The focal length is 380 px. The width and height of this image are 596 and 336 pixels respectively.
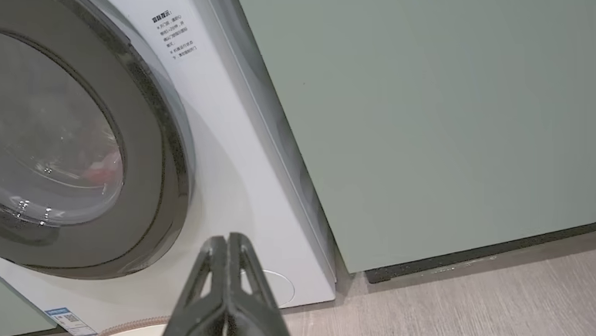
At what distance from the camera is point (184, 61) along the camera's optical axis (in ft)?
1.308

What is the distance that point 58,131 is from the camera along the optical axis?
47.8 centimetres

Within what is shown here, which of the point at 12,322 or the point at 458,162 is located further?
the point at 12,322

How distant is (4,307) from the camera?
70.7cm

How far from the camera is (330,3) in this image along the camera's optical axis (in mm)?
384

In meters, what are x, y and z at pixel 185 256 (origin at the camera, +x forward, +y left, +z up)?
(0.585, 0.181, -0.143)

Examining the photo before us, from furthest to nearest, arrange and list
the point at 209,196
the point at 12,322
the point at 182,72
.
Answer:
the point at 12,322 > the point at 209,196 > the point at 182,72

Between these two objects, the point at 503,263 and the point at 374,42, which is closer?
the point at 374,42

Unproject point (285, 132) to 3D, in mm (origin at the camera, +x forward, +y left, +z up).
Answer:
(495, 18, 45)

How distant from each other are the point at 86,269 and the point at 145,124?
1.021 ft

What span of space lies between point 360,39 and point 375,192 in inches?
7.96

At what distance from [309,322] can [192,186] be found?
1.127ft

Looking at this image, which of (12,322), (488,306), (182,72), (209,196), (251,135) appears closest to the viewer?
(182,72)

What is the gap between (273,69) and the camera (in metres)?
0.416

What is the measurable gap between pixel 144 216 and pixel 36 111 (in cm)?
20.6

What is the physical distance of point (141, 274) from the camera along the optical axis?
614mm

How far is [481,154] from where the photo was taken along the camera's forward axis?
49.5 cm

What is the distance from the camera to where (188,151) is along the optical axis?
0.445 m

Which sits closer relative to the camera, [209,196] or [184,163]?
[184,163]

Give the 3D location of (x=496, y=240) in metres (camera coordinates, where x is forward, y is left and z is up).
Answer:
(0.583, -0.274, -0.102)

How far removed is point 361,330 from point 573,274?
315mm

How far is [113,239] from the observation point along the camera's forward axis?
20.68 inches

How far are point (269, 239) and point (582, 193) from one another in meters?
0.403
